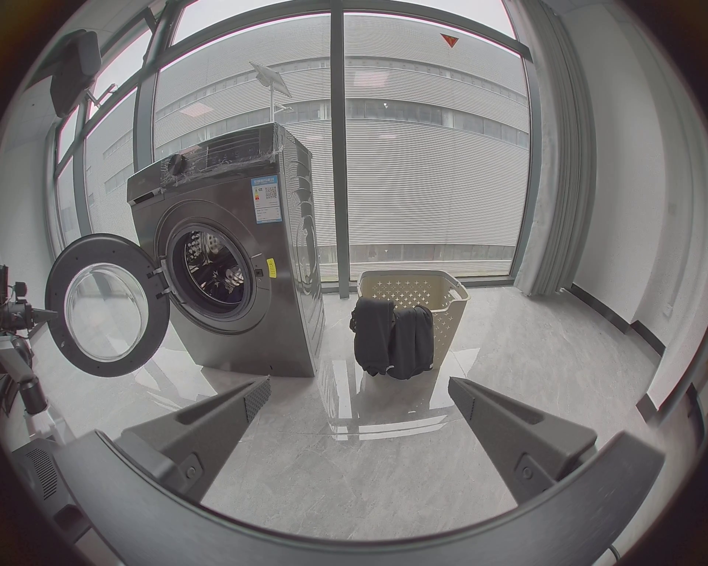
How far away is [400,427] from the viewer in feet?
1.705

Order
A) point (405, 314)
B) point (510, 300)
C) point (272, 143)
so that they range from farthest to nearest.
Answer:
point (510, 300) → point (405, 314) → point (272, 143)

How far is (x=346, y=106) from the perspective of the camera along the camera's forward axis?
0.894m

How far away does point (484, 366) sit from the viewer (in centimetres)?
70.3

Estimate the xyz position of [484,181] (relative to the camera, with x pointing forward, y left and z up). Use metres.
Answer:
(1.106, -0.940, 0.722)

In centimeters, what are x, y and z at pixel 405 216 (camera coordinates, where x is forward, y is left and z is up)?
(121.8, -34.3, 44.4)

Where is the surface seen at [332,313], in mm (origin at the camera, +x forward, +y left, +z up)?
(1116, 124, -186)

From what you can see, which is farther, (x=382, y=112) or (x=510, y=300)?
(x=510, y=300)

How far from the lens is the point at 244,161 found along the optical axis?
355mm

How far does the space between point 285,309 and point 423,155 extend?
3.963 feet

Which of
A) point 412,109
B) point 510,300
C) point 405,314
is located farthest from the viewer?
point 510,300

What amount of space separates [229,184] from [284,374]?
0.675m

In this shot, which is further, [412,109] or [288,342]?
[412,109]

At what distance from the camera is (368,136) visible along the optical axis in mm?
985

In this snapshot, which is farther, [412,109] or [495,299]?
[495,299]

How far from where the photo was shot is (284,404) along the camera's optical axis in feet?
1.972

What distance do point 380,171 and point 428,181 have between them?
0.329 metres

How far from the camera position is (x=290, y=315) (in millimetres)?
556

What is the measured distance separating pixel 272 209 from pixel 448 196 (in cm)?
119.4

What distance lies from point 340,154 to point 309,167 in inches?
13.44

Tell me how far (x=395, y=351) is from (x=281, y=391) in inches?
18.33

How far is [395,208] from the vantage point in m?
1.194

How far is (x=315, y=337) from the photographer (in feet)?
2.408
